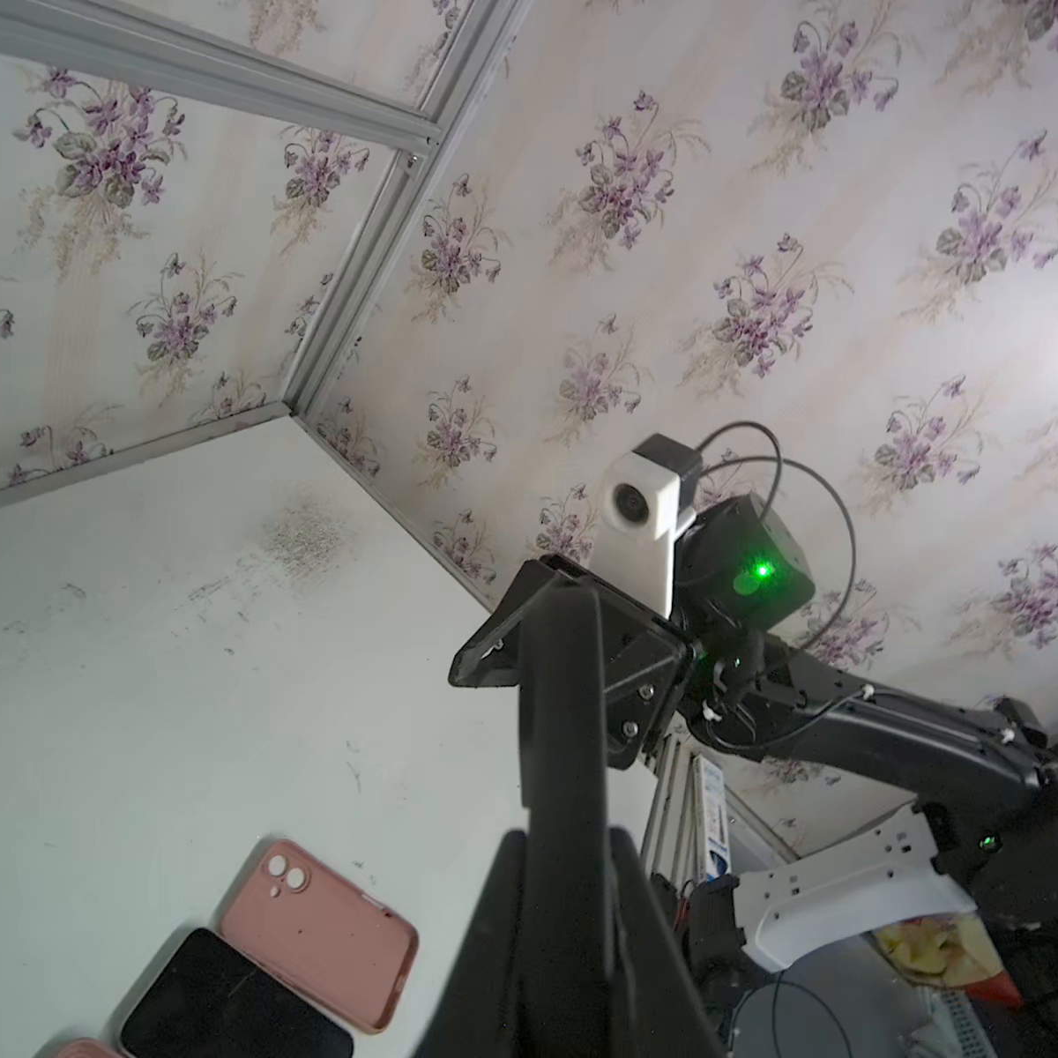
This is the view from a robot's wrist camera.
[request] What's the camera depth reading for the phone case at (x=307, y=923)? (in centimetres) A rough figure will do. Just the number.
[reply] 47
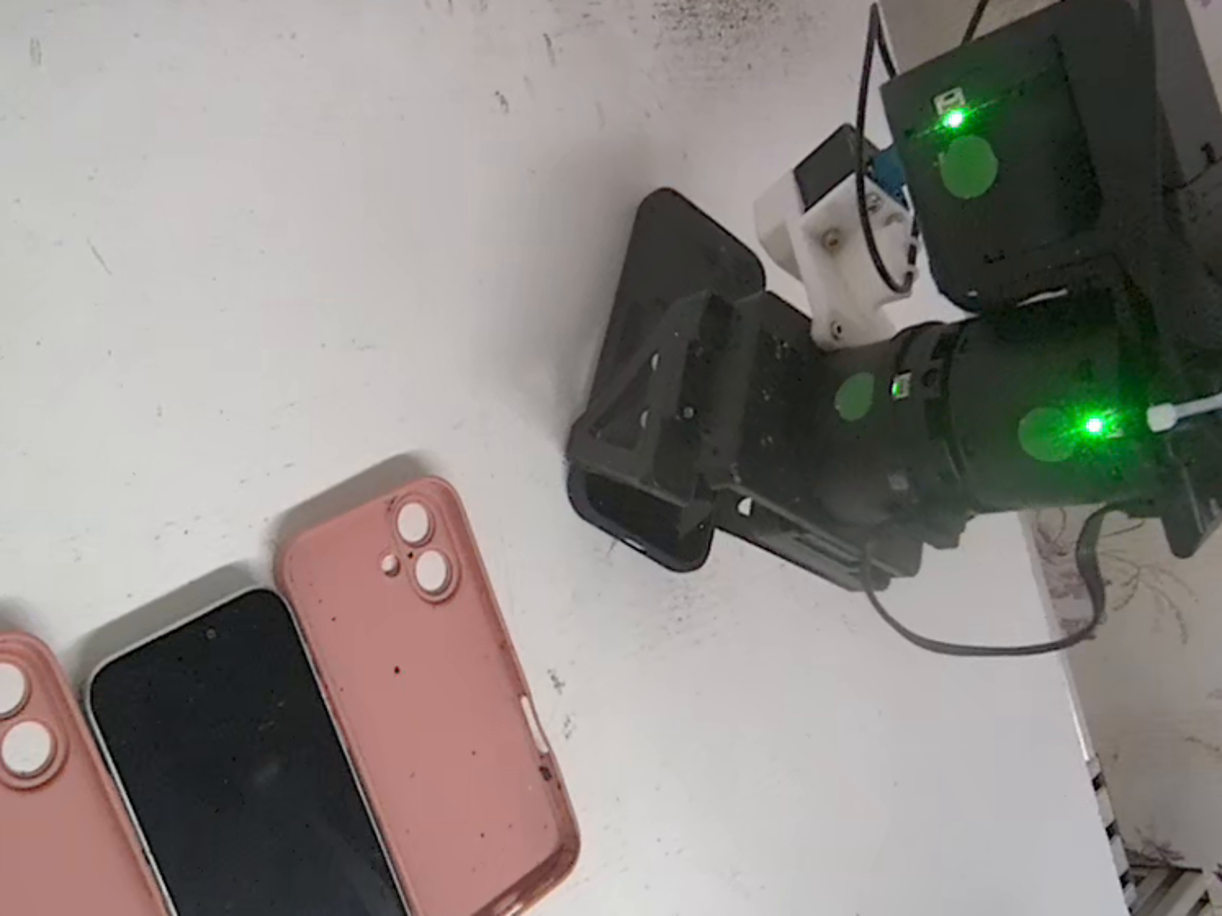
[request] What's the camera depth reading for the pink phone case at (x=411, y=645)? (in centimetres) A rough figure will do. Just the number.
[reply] 39
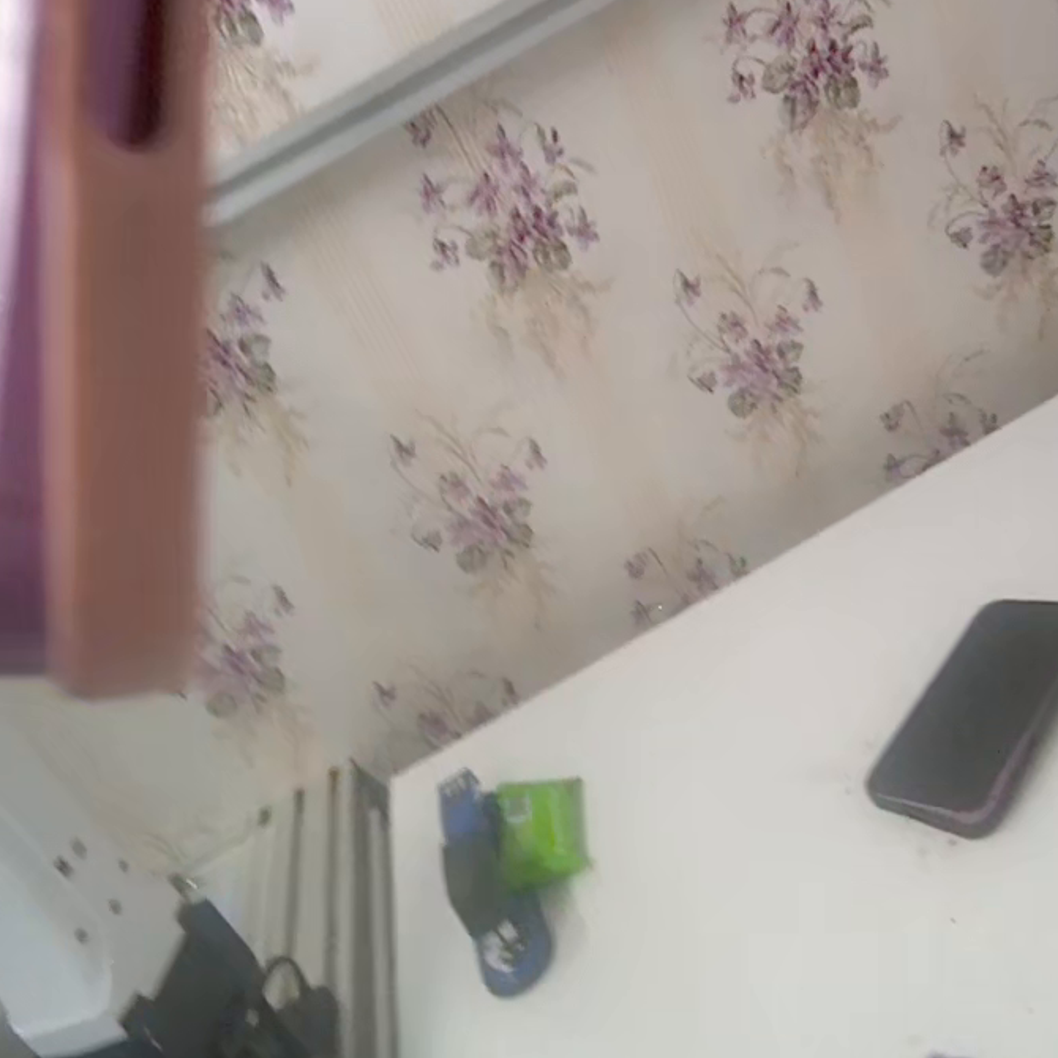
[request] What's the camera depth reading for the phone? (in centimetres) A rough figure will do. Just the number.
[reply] 54
